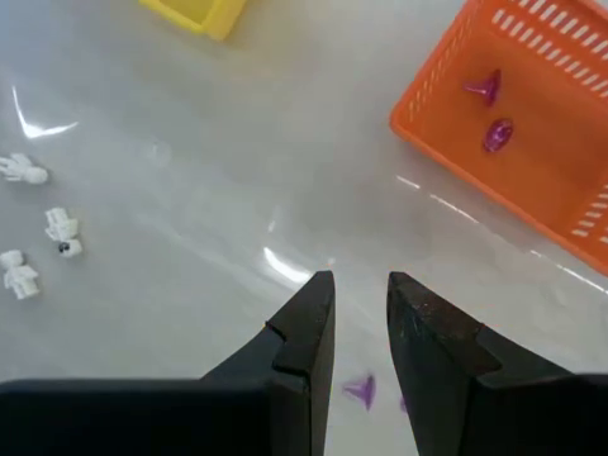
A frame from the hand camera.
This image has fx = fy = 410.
which direction should the robot hand go, and how much, to face the small purple trinket @ (500, 132) straight on
Answer:
Right 4.0 inches, up 0.8 inches
Depth estimate for the purple cone @ (360, 388), please.
Answer:
11.4 inches
tcp to the small purple trinket @ (500, 132) along the approach axis, how far
Answer:
7.0 inches
